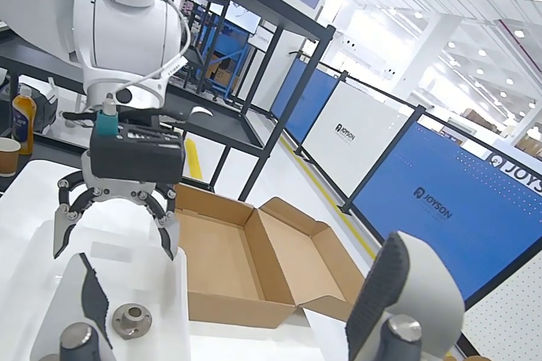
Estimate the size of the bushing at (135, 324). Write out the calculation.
Physical span ≈ 5.1 cm
Edge pixels: (118, 307), (145, 334)
Span in pixels = √((145 - 118)² + (334 - 307)²) = 38 px
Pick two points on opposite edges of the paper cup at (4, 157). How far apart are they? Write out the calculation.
Physical span ≈ 10.0 cm
Edge pixels: (4, 137), (4, 177)
Span in pixels = 177 - 137 = 40 px
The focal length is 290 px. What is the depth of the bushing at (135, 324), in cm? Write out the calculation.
Depth = focal length × physical span / span in pixels = 290 × 5.1 / 38 = 38.9 cm
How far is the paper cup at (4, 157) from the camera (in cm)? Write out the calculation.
Depth = focal length × physical span / span in pixels = 290 × 10.0 / 40 = 72.5 cm
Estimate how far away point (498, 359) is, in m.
1.53
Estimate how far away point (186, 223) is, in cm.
63.0
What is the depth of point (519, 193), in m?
1.67
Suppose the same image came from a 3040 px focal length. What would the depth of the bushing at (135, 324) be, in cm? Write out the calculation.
Depth = focal length × physical span / span in pixels = 3040 × 5.1 / 38 = 408.0 cm
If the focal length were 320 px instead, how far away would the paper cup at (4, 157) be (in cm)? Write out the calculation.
Depth = focal length × physical span / span in pixels = 320 × 10.0 / 40 = 80.0 cm
